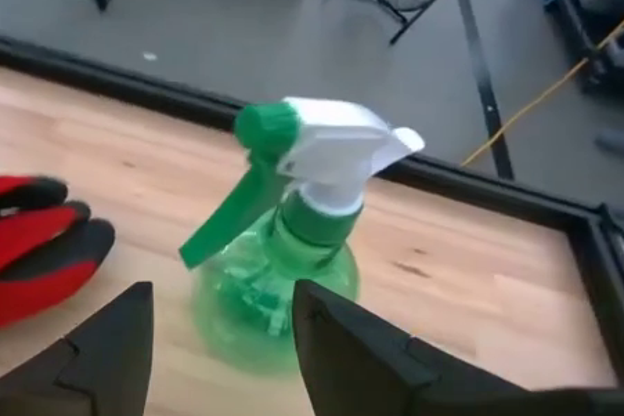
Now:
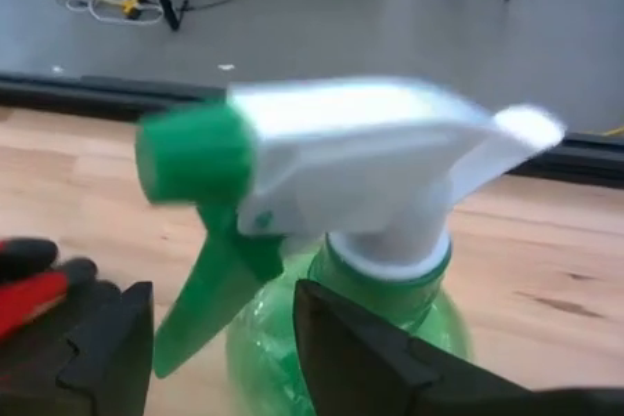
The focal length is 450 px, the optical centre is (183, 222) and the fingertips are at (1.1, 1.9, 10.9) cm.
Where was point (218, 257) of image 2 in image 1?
[253, 187]
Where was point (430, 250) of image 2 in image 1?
[354, 201]
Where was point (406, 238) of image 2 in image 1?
[343, 191]
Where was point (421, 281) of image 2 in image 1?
[344, 219]
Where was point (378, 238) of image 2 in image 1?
[329, 189]
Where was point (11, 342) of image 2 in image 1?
[31, 256]
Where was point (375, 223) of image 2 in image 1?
[333, 178]
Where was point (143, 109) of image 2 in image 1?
[117, 87]
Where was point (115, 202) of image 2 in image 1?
[91, 161]
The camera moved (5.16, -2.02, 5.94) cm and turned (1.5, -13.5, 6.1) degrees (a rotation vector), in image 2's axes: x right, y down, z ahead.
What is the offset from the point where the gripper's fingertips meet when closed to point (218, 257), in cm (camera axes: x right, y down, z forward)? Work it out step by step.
Same point in image 1: (253, 187)
Lens distortion: small
With the camera's turn undone = (253, 187) rotated by (-1.5, 13.5, -6.1) degrees = (364, 183)
Parallax in x = 364 − 218 = 146 px
Pixels from centre = 364 − 183 = 181 px
Depth = (focal length × move right − pixels from centre × move ahead) / parallax = (450 × 5.16 − 181 × 5.94) / 146 = (2322 − 1075.14) / 146 = 1246.86 / 146 = 8.5 cm
Right of the camera = (x − centre x) × depth / focal length = (218 − 183) × 8.5 / 450 = 0.7 cm
Down from the camera = (y − centre y) × depth / focal length = (257 − 222) × 8.5 / 450 = 0.7 cm
From the fingertips = (right, down, depth) − fingertips = (0.7, 0.7, 8.5) − (1.1, 1.9, 10.9) = (-0.4, -1.2, -2.4) cm
Would the fingertips close on that exact spot? no
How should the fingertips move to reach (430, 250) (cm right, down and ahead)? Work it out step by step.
Same point in image 1: (354, 201)
Lens distortion: small
With the camera's turn undone = (354, 201) rotated by (-1.5, 13.5, -6.1) degrees = (486, 184)
Parallax in y = 184 − 250 = -66 px
Pixels from centre = 184 − 222 = -38 px
Depth = (focal length × move down − pixels from centre × move ahead) / parallax = (450 × (-2.02) − (-38) × 5.94) / (-66) = (-909 − (-225.72)) / (-66) = -683.28 / (-66) = 10.4 cm
Right of the camera = (x − centre x) × depth / focal length = (430 − 183) × 10.4 / 450 = 5.7 cm
Down from the camera = (y − centre y) × depth / focal length = (250 − 222) × 10.4 / 450 = 0.6 cm
From the fingertips = (right, down, depth) − fingertips = (5.7, 0.6, 10.4) − (1.1, 1.9, 10.9) = (4.6, -1.3, -0.5) cm
Would the fingertips close on that exact spot? maybe
